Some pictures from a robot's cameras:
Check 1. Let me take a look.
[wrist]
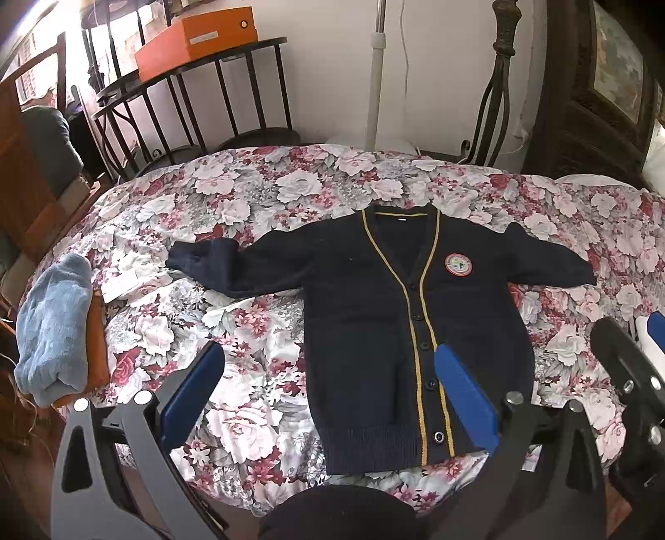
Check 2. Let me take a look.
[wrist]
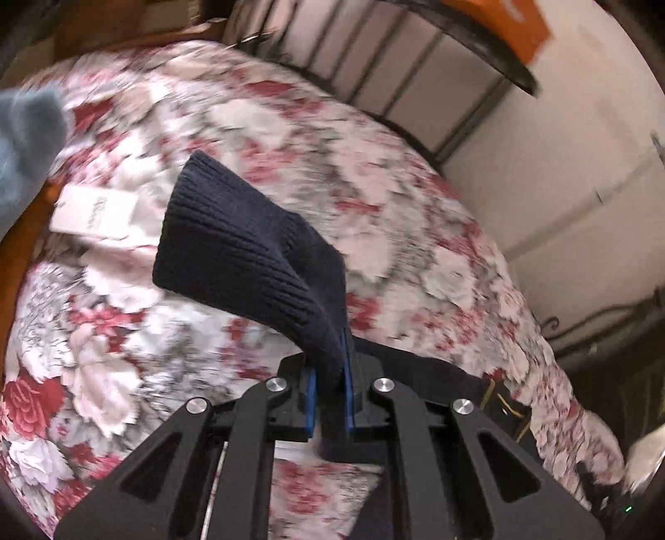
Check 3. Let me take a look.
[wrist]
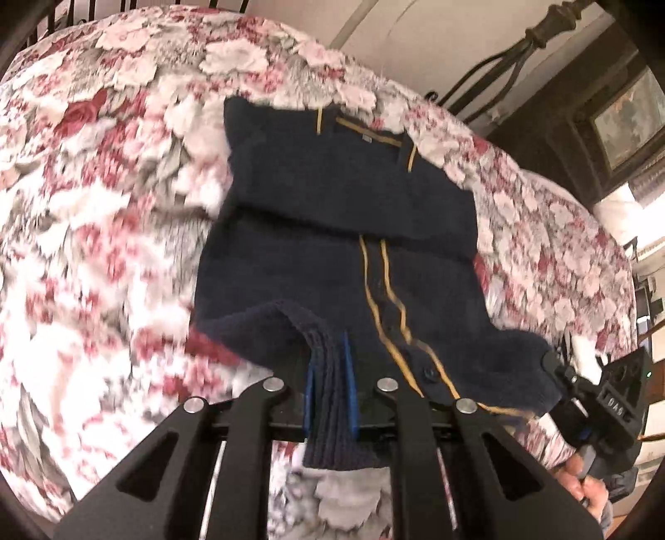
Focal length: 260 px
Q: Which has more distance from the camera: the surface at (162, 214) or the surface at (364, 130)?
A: the surface at (364, 130)
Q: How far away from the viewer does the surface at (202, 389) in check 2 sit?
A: 0.173 m
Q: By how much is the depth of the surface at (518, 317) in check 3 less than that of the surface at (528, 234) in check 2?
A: 0.214 m
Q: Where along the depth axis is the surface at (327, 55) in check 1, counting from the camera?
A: 0.669 m
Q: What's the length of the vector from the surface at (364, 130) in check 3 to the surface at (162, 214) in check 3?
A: 0.285 m
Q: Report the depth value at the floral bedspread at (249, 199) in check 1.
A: 0.535 m
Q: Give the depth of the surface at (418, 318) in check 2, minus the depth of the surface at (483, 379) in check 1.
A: 0.220 m
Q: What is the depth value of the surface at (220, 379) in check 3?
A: 0.167 m
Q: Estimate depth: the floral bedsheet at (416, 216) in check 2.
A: 0.339 m
